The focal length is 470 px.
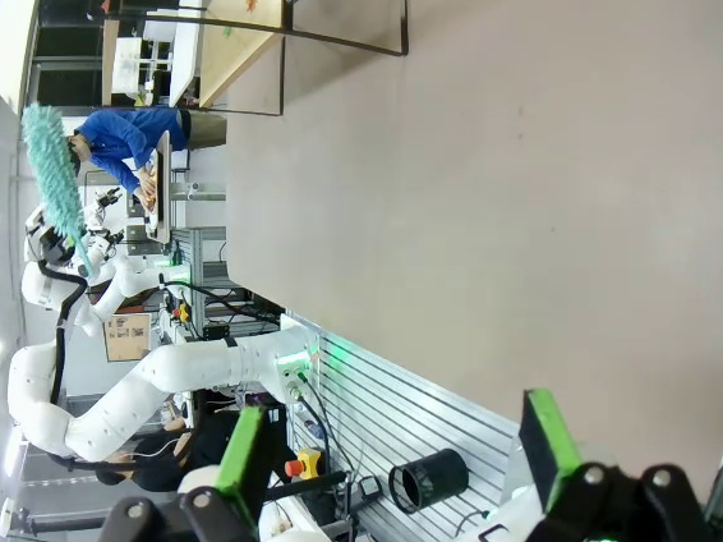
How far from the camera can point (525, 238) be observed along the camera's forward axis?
1.311 feet

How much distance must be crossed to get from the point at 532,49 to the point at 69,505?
5256mm

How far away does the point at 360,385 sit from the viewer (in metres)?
0.91

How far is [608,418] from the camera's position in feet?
1.08

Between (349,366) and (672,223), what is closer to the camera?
(672,223)

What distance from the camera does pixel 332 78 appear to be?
667 millimetres

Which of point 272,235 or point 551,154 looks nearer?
point 551,154

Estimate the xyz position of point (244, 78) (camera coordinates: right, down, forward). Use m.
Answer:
(-0.271, -0.455, 1.012)

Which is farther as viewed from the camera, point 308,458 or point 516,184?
point 308,458

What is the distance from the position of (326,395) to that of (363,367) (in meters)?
0.20

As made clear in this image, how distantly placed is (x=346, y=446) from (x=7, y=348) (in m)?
5.36

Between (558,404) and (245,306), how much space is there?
8.377 feet

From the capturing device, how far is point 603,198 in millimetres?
328

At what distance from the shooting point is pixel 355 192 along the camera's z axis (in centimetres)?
63.7

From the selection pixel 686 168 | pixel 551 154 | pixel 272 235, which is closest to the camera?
pixel 686 168

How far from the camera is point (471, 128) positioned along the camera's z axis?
0.44m

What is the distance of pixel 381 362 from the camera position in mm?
834

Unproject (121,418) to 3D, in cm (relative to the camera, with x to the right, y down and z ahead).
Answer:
(-52.6, 32.6, 89.9)

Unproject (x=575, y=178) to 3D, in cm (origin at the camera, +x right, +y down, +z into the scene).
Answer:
(17.4, -7.5, 34.8)

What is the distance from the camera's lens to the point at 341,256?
0.69 metres

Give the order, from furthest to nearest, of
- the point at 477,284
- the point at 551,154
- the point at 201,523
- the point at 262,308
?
the point at 262,308
the point at 477,284
the point at 551,154
the point at 201,523

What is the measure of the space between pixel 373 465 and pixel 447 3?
0.81m

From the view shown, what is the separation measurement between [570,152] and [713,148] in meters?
0.13
